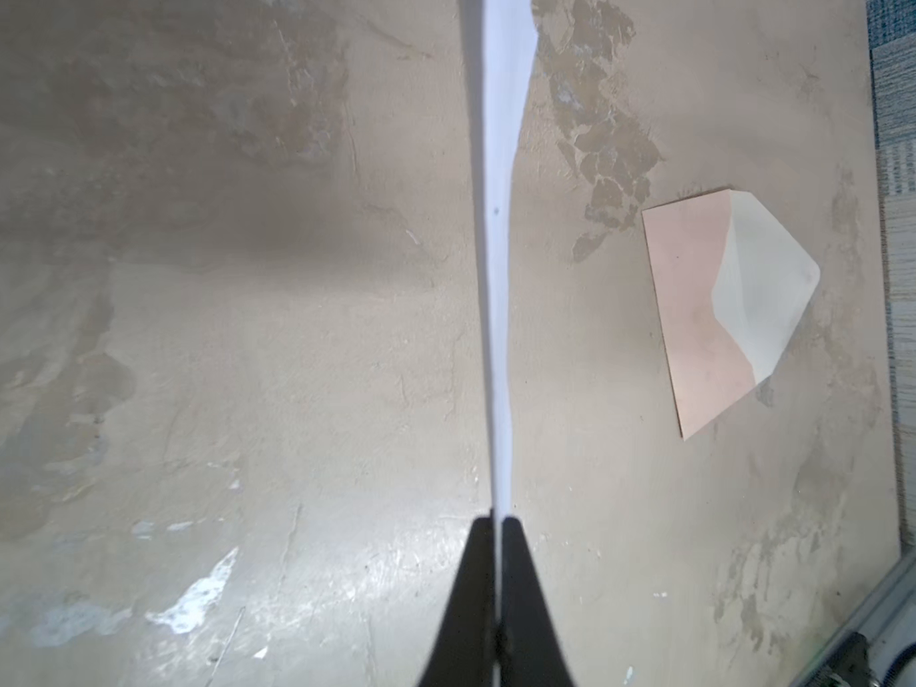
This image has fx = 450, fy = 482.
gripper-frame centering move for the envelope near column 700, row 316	164 millimetres to the right, 88 millimetres down
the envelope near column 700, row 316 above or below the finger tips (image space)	above
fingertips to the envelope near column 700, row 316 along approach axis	242 millimetres
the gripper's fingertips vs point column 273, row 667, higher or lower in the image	higher
